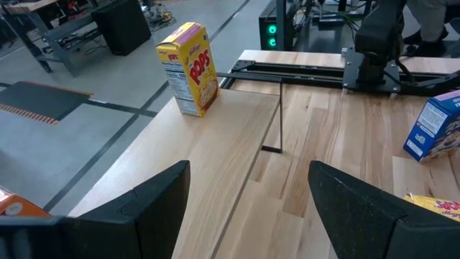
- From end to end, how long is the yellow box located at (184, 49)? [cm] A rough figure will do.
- roughly 13 cm
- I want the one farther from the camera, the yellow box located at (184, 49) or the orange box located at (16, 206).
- the yellow box
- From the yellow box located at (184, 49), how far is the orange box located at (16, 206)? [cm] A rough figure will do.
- roughly 24 cm
